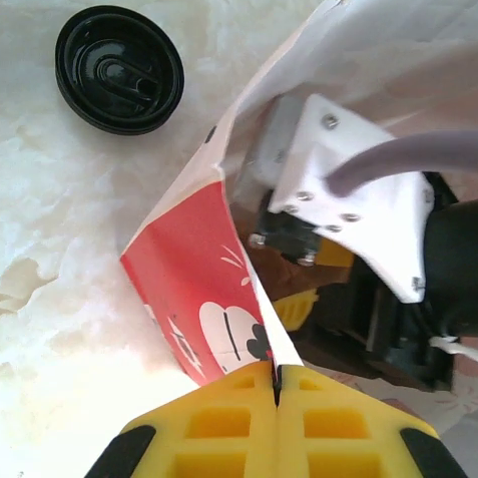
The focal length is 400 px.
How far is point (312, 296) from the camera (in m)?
0.186
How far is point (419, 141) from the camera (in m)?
0.086
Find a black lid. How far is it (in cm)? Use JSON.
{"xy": [119, 69], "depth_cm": 30.1}
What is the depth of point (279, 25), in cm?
40.3
